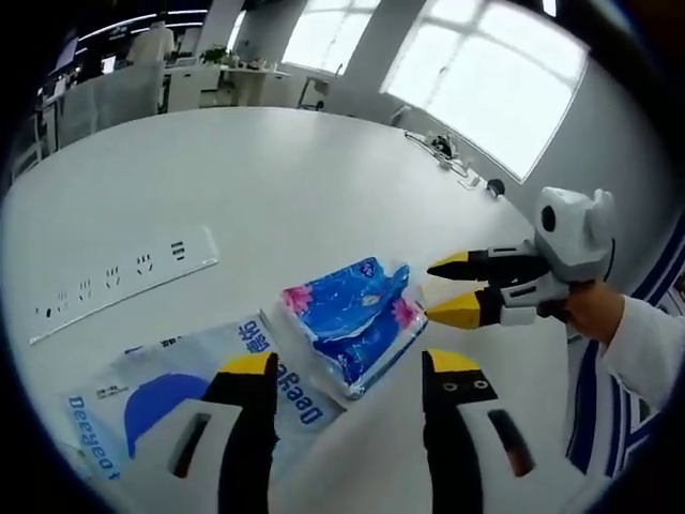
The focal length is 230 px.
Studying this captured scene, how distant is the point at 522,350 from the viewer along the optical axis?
272 mm

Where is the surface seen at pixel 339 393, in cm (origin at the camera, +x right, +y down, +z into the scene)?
(-0.8, 11.1, 15.8)

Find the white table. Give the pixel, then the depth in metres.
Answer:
(320, 181), 0.371 metres

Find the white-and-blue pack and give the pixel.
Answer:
(162, 386)

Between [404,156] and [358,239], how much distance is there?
55.8 cm

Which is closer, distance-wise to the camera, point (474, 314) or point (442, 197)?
point (474, 314)

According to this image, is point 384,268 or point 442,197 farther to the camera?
point 442,197

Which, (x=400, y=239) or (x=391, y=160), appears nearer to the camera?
(x=400, y=239)

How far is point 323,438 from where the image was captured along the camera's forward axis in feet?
0.416

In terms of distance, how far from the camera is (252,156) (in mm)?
352

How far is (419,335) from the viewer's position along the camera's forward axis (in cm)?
22.7

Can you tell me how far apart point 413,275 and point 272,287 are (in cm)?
18.2

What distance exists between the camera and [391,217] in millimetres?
373

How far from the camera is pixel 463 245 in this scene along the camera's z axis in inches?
16.55

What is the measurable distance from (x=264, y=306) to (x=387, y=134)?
0.984 m

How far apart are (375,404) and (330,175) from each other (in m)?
0.370

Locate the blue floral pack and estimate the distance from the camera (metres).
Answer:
(351,321), 0.181 metres

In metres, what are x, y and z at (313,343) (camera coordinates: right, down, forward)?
(-0.026, 0.062, 0.150)

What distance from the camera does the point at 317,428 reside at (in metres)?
0.121

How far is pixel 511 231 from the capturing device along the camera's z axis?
695mm
